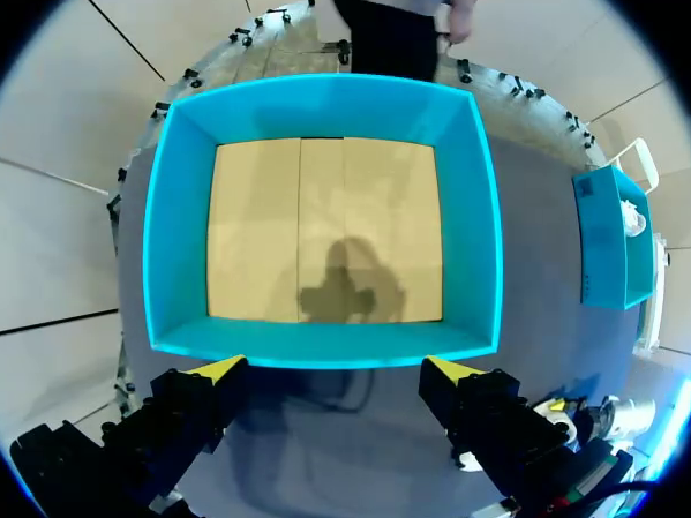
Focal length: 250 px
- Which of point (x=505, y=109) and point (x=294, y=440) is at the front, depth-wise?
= point (x=294, y=440)
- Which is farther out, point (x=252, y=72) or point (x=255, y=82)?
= point (x=252, y=72)
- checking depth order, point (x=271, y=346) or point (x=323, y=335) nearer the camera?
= point (x=271, y=346)
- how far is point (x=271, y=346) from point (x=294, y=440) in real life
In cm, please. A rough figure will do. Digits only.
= 24
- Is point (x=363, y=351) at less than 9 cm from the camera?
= no
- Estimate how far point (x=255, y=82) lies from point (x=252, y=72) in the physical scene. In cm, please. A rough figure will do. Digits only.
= 143
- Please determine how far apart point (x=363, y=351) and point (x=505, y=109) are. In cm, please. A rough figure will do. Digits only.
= 186
